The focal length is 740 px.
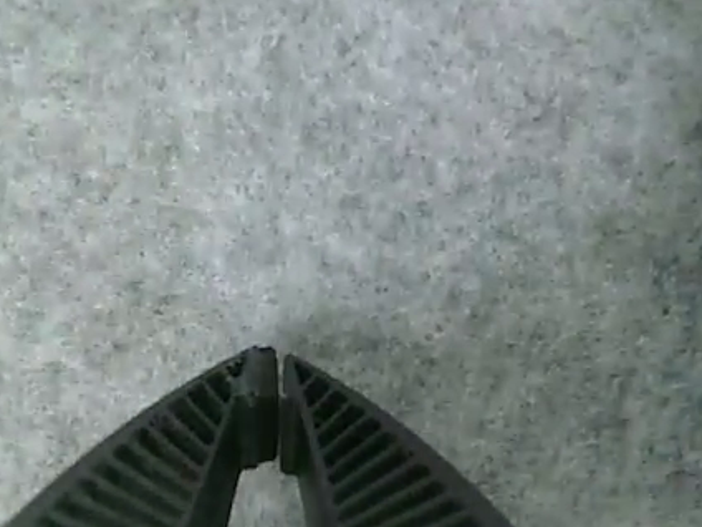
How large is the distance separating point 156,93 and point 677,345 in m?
0.104

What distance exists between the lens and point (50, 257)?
133 millimetres

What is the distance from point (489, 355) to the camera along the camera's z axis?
0.135 meters

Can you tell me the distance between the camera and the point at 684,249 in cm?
13.6

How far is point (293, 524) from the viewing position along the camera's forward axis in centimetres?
13.2

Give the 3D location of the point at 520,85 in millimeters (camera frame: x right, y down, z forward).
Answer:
(31, -32, 137)

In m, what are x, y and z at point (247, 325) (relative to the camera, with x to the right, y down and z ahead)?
(-0.019, 0.011, 0.134)

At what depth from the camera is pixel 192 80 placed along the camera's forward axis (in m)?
0.135

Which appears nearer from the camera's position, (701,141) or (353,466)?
(353,466)

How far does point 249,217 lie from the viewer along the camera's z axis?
0.134 m

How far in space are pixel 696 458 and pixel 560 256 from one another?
0.139 ft

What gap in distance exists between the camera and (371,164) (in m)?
0.135

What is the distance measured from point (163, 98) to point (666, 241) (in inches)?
3.72

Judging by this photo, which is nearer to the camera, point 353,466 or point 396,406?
point 353,466

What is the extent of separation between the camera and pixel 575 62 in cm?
13.7

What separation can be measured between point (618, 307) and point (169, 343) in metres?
0.081

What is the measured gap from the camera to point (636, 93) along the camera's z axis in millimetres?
137

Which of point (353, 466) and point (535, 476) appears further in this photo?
point (535, 476)

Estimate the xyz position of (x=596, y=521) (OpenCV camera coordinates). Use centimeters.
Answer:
(4.3, 4.5, 13.4)

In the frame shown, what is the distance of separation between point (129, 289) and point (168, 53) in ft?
0.143
